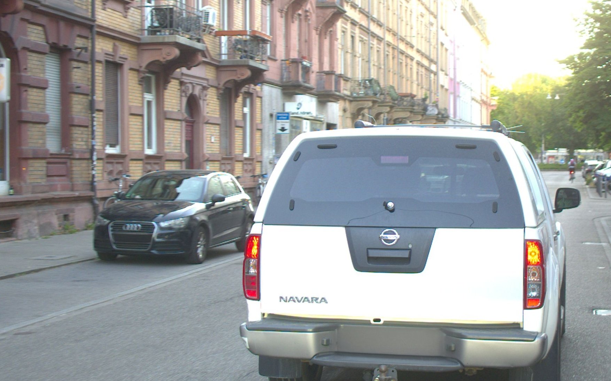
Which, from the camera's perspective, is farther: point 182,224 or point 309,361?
point 182,224

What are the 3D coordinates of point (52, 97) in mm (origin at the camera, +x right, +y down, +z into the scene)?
(-5016, -1837, 23737)

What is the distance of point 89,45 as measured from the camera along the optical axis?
83.5ft

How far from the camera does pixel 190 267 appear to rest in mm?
17442

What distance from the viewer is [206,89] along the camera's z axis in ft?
109

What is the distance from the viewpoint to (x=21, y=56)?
22.4 m

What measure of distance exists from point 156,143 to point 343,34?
23.8 metres

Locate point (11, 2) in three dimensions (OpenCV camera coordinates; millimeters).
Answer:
(-5033, -3205, 20468)

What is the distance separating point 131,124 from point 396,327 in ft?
72.7

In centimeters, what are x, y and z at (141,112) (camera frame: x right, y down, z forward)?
(-390, -185, 2833)

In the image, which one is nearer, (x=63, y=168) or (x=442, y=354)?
(x=442, y=354)

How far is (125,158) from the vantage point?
90.3 feet

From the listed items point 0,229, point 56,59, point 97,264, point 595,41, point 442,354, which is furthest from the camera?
point 595,41

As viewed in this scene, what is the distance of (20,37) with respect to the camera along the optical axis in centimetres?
2214

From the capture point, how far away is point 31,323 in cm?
1200

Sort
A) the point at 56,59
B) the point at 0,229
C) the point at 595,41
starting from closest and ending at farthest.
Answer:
1. the point at 0,229
2. the point at 56,59
3. the point at 595,41

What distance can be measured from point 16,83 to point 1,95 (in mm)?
322

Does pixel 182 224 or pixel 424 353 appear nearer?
pixel 424 353

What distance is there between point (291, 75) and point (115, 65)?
53.9 ft

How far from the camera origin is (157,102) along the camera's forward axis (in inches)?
1188

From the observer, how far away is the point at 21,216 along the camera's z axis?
21.9 meters

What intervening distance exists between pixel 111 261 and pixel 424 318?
12.4 m

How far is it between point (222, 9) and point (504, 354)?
92.5 ft
